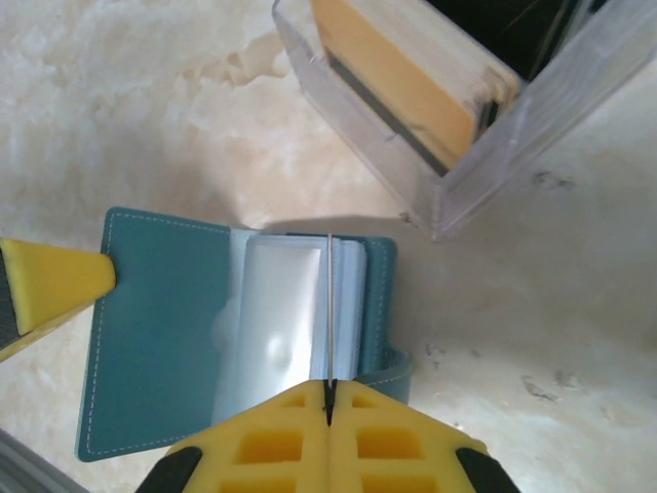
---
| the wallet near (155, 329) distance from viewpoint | 0.178 meters. |
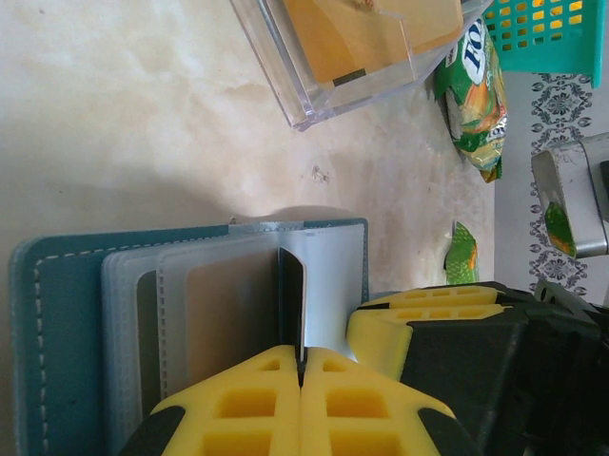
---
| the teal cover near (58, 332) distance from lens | 0.074 meters. |
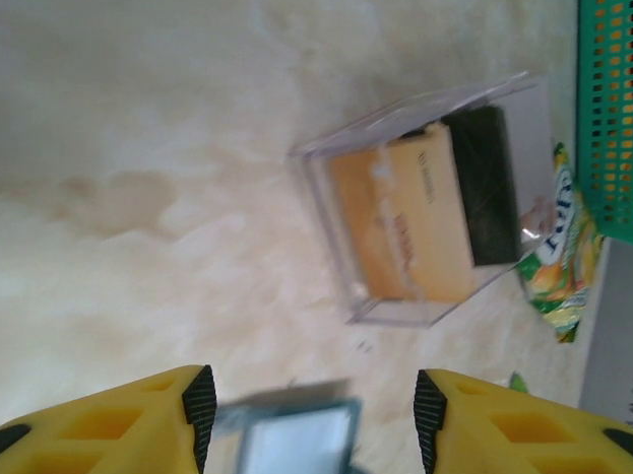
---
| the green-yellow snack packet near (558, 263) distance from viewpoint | 0.344 meters. |
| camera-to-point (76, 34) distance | 0.136 meters. |
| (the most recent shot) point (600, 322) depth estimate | 0.589 meters. |
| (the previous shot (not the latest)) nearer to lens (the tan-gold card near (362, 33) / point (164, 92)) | Point (164, 92). |
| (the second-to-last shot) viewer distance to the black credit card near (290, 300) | 0.116 meters. |
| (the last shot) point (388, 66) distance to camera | 0.232 meters. |
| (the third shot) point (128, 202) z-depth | 0.153 meters. |
